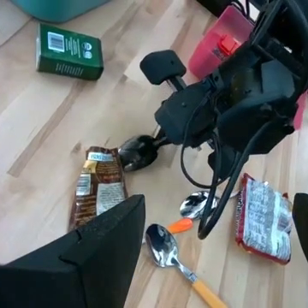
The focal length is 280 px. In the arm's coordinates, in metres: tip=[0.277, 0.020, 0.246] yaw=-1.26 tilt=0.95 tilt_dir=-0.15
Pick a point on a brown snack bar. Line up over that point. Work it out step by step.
Brown snack bar: pixel (97, 182)
Where the gripper would land: (81, 263)
Gap right in the image ≈ -0.002 m
Gap up in the image ≈ 0.090 m
Image right, in the arm's axes = (cos(yaw), sin(yaw)) = (cos(-1.26), sin(-1.26)) = (0.306, -0.952)
Image up, in the arm's axes = (-sin(yaw), cos(yaw)) = (0.952, 0.306)
Move = gap right × image right + gap up × image up = -0.002 × (0.306, -0.952) + 0.090 × (0.952, 0.306) = (0.085, 0.029) m
New position = tip + move = (0.277, 0.020) + (0.085, 0.029) = (0.362, 0.049) m
Length of the move = √(0.085² + 0.029²) = 0.090 m
Lined up before moving (within 0.02 m)? 0.090 ≥ 0.02, so no
